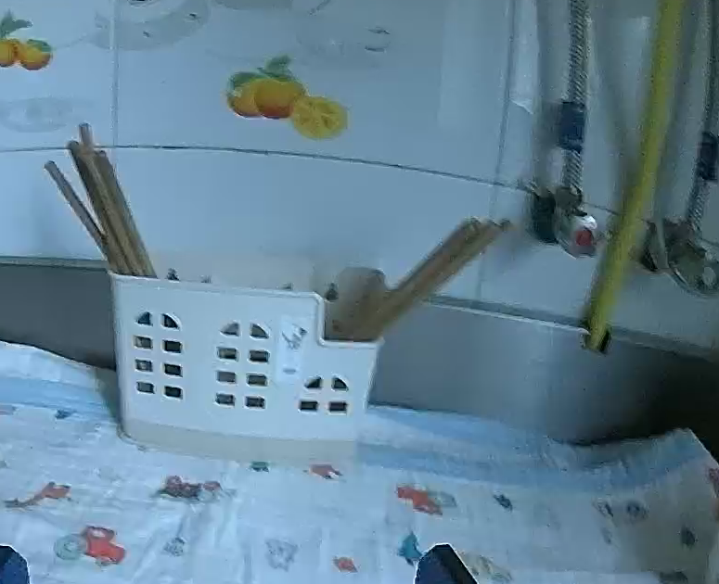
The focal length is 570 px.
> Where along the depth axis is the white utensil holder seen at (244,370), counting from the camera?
0.390 metres.
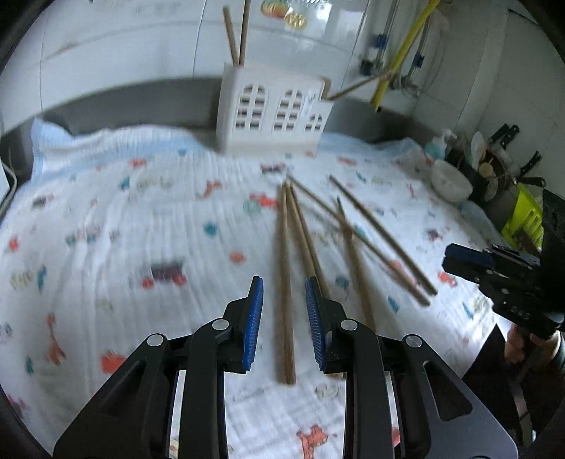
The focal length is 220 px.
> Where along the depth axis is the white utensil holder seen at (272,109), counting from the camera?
0.286 metres.
